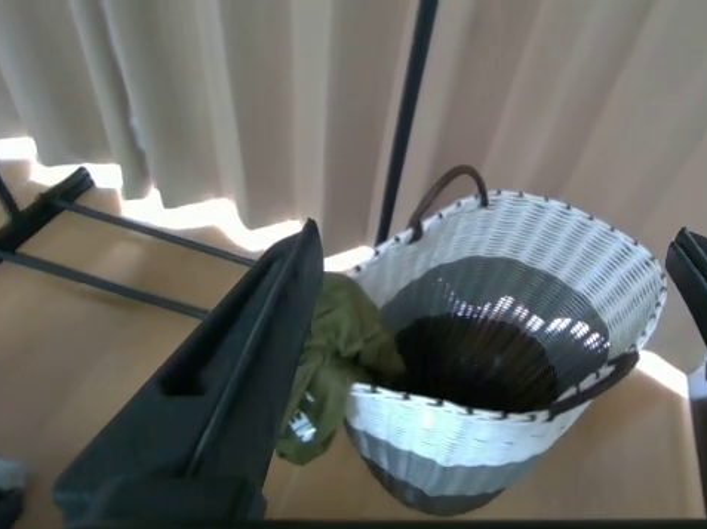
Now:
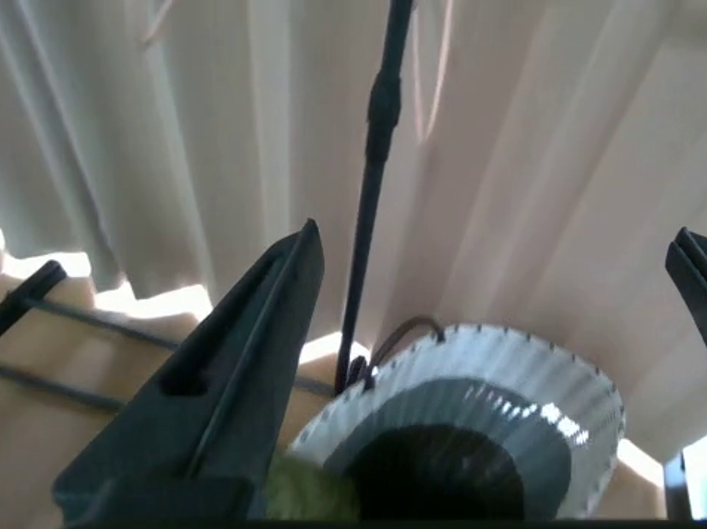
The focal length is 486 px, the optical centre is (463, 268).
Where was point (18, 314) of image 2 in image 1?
[51, 215]
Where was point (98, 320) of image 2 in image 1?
[129, 224]
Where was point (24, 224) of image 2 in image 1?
[56, 118]
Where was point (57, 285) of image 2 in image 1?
[86, 192]
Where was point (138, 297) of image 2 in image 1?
[167, 206]
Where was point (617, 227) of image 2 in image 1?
[654, 99]
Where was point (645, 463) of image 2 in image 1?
[667, 372]
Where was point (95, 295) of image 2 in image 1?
[123, 203]
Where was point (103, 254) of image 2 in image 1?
[133, 153]
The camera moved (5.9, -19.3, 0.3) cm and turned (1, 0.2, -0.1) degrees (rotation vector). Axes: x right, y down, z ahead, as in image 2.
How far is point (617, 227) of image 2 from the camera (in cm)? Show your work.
Match in image 1: (654, 99)
Lens distortion: small
Corrected for the turn = (654, 99) rotated by (-1, -0.2, 0.1) degrees = (651, 109)
Shift in y = 109 - 227 = -118 px
Pixels from centre = 109 - 268 = -159 px
Depth = (focal length · move down - pixels from centre · move ahead) / shift = (486 · (-19.3) - (-159) · 0.3) / (-118) = (-9379.8 - (-47.7)) / (-118) = -9332.1 / (-118) = 79.1 cm
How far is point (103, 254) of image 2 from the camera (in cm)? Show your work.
Match in image 1: (133, 153)
Lens distortion: small
Corrected for the turn = (133, 153) rotated by (-1, -0.2, 0.1) degrees = (132, 161)
Shift in y = 161 - 254 = -93 px
Pixels from centre = 161 - 268 = -107 px
Depth = (focal length · move down - pixels from centre · move ahead) / shift = (486 · (-19.3) - (-107) · 0.3) / (-93) = (-9379.8 - (-32.1)) / (-93) = -9347.7 / (-93) = 100.5 cm
